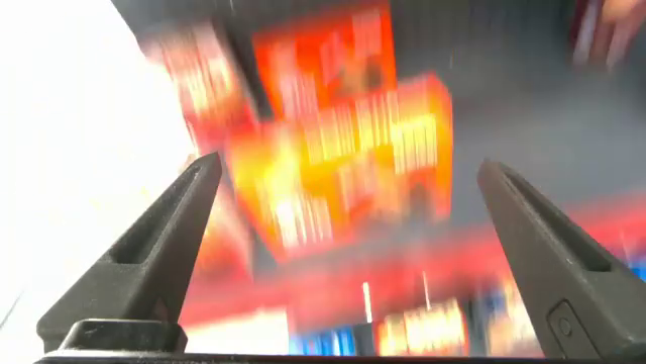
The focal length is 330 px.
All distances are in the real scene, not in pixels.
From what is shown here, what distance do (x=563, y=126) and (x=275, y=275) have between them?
1.034ft

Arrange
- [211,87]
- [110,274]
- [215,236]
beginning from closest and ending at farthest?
[110,274]
[215,236]
[211,87]

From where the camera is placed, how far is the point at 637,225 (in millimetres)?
260

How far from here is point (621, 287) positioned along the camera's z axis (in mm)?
71

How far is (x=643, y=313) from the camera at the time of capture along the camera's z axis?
0.217 feet

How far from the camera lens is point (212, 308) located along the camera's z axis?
289 mm

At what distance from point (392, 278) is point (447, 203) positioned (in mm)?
83

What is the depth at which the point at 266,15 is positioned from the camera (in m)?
0.413

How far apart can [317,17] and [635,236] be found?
1.309ft

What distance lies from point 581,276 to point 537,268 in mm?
14

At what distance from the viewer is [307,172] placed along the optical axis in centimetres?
25.2

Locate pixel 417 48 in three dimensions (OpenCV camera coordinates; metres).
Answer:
(0.133, -0.194, 0.459)

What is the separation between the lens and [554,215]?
8.9 centimetres

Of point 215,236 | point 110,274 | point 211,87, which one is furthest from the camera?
point 211,87

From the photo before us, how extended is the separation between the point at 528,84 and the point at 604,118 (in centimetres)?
9.0

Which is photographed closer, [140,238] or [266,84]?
[140,238]

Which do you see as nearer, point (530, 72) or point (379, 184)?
point (379, 184)

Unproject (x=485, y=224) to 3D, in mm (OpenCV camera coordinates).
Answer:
(134, 32, 271)

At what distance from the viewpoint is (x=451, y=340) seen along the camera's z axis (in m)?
0.489

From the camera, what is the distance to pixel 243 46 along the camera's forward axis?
43.5 centimetres

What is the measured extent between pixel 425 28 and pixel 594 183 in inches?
11.21

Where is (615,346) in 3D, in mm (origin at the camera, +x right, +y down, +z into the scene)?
(57, 31, 64)

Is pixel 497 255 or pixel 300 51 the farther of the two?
pixel 300 51
